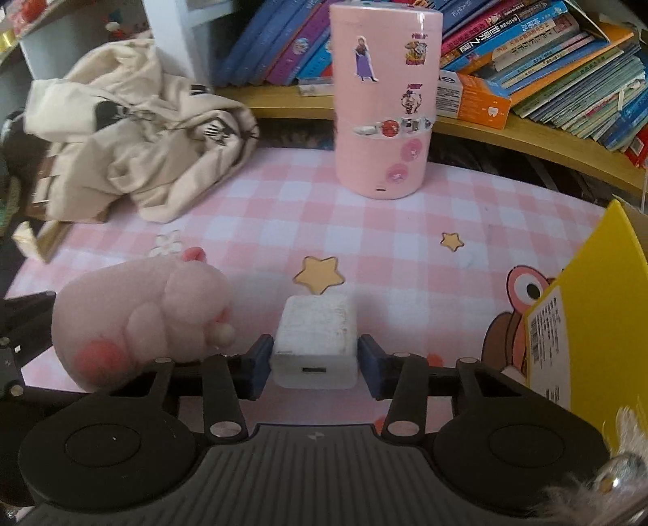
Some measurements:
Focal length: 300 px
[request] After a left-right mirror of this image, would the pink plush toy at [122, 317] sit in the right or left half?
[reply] Right
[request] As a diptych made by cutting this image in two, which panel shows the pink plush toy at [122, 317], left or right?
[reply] Left
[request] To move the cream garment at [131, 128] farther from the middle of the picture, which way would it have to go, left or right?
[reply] Left
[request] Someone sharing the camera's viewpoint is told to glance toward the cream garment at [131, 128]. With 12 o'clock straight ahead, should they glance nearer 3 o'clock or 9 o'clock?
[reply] 9 o'clock
